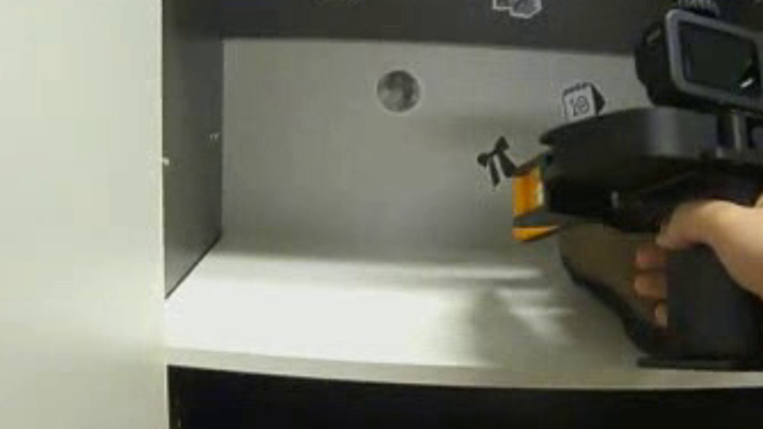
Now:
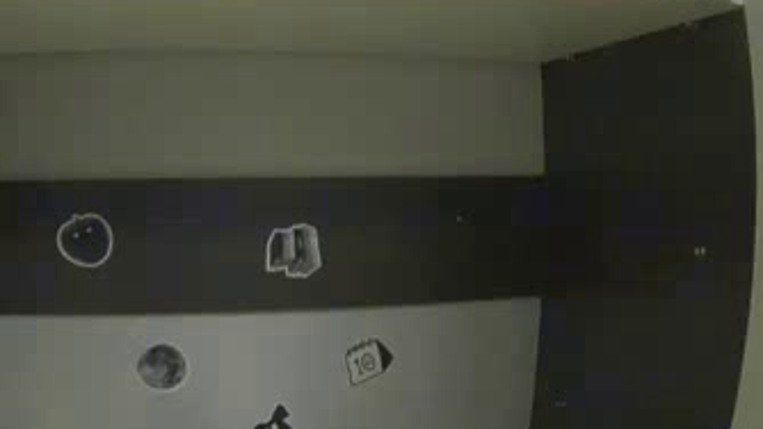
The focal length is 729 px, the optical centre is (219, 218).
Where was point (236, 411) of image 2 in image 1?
[463, 137]
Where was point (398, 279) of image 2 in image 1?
[609, 28]
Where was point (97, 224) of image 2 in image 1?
out of view
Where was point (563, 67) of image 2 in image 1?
out of view
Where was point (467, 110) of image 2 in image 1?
out of view
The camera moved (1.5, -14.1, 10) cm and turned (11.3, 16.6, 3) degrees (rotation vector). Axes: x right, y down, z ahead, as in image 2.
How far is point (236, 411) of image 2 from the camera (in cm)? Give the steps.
Match in image 1: (463, 137)
Lens distortion: too large to triangulate
Depth by eye ≈ 59.3 cm
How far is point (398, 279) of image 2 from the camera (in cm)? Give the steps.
Match in image 1: (609, 28)
Lens distortion: too large to triangulate
Depth by eye ≈ 60.3 cm
